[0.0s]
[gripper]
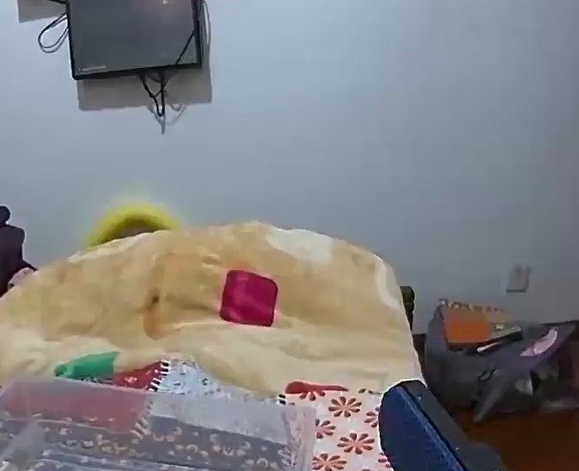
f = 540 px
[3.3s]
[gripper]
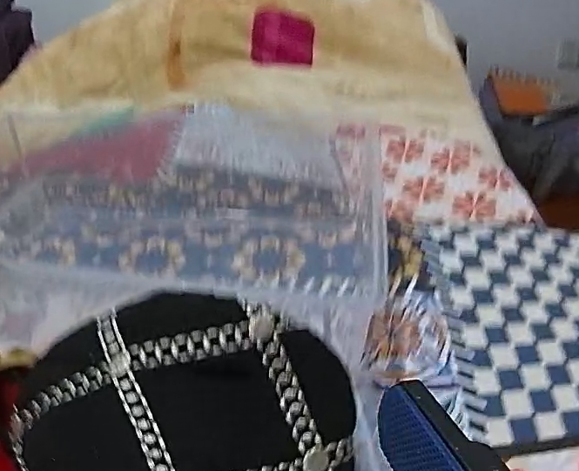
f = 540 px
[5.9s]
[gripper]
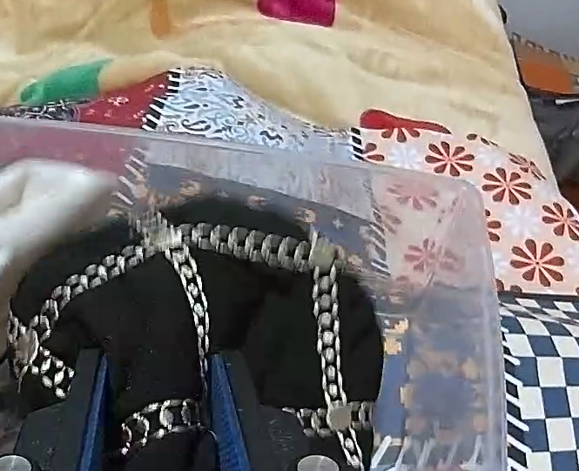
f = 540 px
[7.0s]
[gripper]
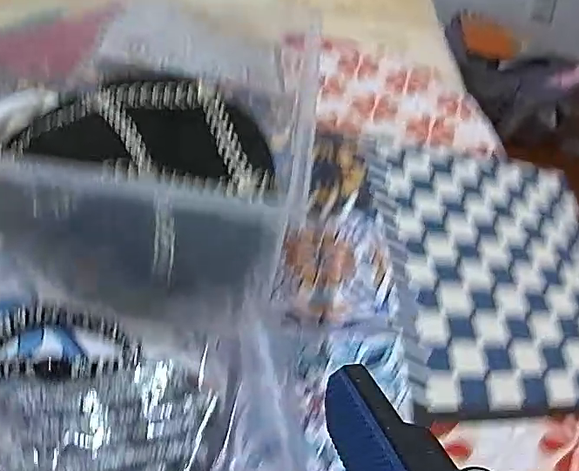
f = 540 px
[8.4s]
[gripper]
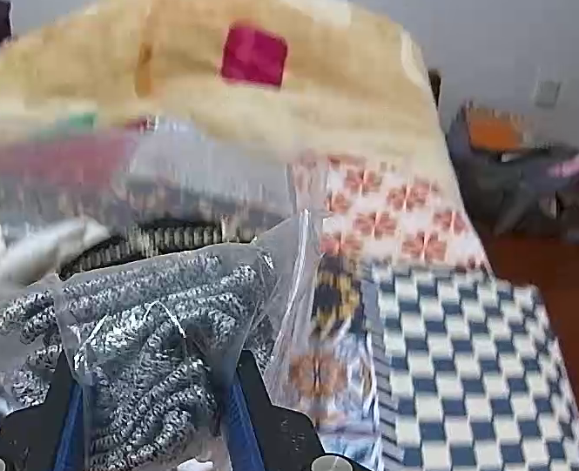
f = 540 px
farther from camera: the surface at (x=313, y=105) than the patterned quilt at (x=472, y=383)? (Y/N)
Y.
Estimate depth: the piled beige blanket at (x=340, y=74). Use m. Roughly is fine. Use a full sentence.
The depth of the piled beige blanket at (x=340, y=74) is 0.7 m.
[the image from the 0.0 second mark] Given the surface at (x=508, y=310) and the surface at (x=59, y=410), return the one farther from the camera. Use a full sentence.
In terms of distance to the camera, between the surface at (x=508, y=310) and the surface at (x=59, y=410) the larger belongs to the surface at (x=508, y=310).
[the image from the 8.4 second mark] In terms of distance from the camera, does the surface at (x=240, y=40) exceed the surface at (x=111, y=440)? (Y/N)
Y.
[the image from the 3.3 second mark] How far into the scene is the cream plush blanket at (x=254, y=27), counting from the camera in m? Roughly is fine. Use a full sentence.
Seen from the camera, the cream plush blanket at (x=254, y=27) lies at a depth of 0.7 m.
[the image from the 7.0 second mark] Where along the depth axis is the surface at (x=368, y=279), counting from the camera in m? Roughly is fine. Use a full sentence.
In camera coordinates, the surface at (x=368, y=279) has a depth of 0.2 m.
